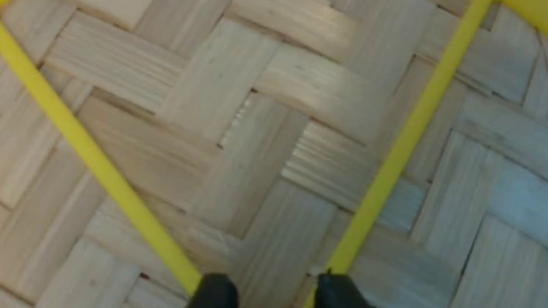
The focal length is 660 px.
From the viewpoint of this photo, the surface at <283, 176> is 12.8 cm away.
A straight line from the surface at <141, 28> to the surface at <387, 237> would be 6.6 cm long.
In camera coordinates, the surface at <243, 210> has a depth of 12.6 cm.
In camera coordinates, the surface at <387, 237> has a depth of 12.7 cm.
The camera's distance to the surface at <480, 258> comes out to 12.9 cm.
